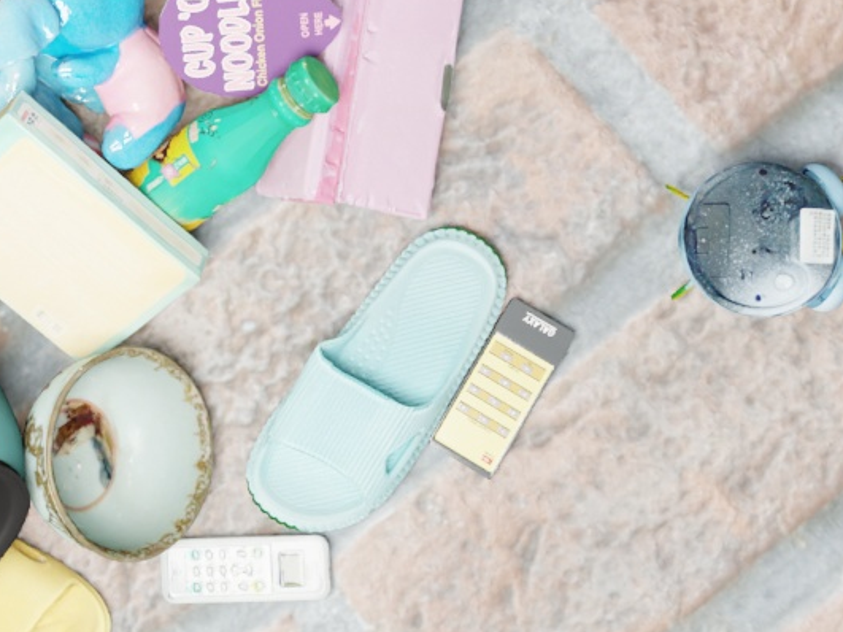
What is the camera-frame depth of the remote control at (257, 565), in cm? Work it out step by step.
Opposite edges: (161, 571), (331, 567)
True size across the line of sight ≈ 13.4 cm
Apparent size = √((331 − 161)² + (571 − 567)²) = 170 px
Focal length ≈ 1460 px
Depth = focal length × true size / apparent size = 1460 × 13.4 / 170 = 115.1 cm
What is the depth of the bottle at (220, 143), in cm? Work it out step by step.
Opposite edges: (154, 203), (332, 73)
True size across the line of sight ≈ 16.9 cm
Apparent size = √((332 − 154)² + (203 − 73)²) = 220 px
Depth = focal length × true size / apparent size = 1460 × 16.9 / 220 = 112.2 cm
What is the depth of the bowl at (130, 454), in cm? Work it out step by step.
Opposite edges: (122, 345), (122, 561)
True size across the line of sight ≈ 16.7 cm
Apparent size = 561 − 345 = 216 px
Depth = focal length × true size / apparent size = 1460 × 16.7 / 216 = 112.9 cm
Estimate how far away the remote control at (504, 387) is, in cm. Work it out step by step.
Opposite edges: (546, 312), (459, 458)
True size across the line of sight ≈ 13.4 cm
Apparent size = √((546 − 459)² + (458 − 312)²) = 170 px
Depth = focal length × true size / apparent size = 1460 × 13.4 / 170 = 115.1 cm
